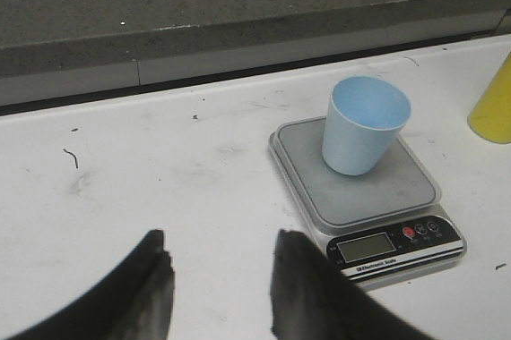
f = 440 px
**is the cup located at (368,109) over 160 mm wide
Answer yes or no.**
No.

